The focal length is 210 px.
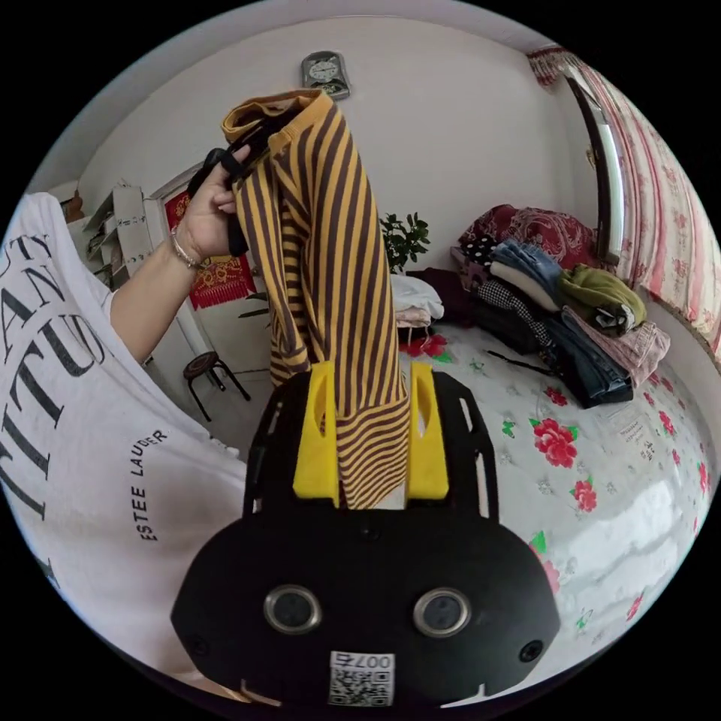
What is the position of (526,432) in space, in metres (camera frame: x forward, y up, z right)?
(0.581, -0.218, 0.564)

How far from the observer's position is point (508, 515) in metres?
0.385

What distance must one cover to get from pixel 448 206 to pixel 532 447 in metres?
1.853

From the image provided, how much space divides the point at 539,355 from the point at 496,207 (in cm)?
138.8

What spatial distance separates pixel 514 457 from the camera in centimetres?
51.5

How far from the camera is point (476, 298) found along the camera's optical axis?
3.547ft

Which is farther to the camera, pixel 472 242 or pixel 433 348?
pixel 472 242

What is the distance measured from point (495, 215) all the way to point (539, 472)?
1858mm

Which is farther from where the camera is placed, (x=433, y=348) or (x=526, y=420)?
(x=433, y=348)

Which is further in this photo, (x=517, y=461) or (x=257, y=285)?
(x=257, y=285)

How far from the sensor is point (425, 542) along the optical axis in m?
0.041

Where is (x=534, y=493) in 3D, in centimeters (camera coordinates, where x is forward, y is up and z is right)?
(40.9, -34.4, 47.6)

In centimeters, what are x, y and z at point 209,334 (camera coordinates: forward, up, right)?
(213.6, 41.4, -183.6)

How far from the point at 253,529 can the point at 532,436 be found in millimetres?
825

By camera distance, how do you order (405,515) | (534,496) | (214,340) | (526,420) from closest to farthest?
(405,515) → (534,496) → (526,420) → (214,340)

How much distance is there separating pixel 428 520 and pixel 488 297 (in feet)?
4.033

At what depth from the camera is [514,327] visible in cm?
92.4

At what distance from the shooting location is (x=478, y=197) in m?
1.295

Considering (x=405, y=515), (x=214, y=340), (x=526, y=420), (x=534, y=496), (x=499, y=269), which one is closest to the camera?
(x=405, y=515)

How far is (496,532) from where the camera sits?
0.041m

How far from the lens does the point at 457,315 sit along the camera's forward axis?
1.084 m

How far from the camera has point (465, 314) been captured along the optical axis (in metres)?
1.085

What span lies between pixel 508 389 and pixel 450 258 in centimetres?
145.9
